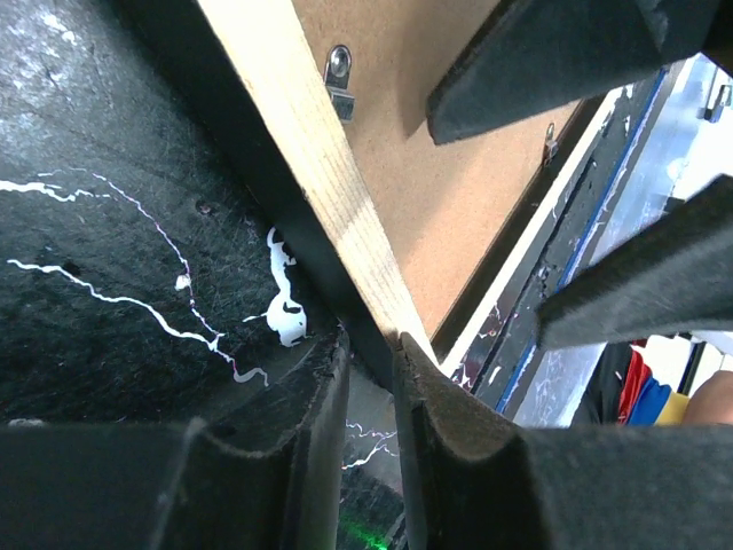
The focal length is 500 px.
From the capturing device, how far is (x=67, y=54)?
7.5 centimetres

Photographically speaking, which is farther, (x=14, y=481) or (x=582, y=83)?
(x=582, y=83)

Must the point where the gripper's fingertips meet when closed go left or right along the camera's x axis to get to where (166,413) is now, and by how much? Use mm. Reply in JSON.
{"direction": "left", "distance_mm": 46}

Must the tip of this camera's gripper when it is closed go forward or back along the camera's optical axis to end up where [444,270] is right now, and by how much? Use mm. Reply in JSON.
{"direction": "forward", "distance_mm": 36}

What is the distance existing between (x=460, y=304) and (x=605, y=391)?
973mm

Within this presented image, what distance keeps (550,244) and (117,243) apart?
303 mm

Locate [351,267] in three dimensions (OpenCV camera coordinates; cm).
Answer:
(-0.4, -0.2, 11.7)

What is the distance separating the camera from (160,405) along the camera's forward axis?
11.1 cm

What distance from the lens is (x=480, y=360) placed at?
290mm

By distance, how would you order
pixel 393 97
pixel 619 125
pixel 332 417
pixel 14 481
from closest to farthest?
pixel 14 481
pixel 332 417
pixel 393 97
pixel 619 125

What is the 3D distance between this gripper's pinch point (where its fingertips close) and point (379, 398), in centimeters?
5.9

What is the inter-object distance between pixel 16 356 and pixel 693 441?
0.095 metres

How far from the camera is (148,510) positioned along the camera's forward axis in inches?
1.21

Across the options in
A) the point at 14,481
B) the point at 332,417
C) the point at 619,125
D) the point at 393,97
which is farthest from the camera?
the point at 619,125

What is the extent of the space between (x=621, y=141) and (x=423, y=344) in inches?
13.29

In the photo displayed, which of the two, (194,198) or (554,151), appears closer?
(194,198)

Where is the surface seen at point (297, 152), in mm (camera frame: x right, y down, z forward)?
(-13, -22, 91)

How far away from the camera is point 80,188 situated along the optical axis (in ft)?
0.270

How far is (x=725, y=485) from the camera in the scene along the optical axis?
30 millimetres

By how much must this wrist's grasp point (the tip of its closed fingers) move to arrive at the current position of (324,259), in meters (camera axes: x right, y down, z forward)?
(-0.010, -0.023, -0.031)

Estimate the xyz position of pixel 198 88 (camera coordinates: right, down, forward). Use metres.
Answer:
(-0.029, -0.032, 0.086)

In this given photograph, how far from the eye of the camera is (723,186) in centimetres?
7.1

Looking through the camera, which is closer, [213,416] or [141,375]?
[141,375]

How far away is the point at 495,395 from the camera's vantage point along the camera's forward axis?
360mm

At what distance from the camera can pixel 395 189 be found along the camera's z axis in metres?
0.142

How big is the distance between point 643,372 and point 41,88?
1.273 m

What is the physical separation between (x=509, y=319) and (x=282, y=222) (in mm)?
240
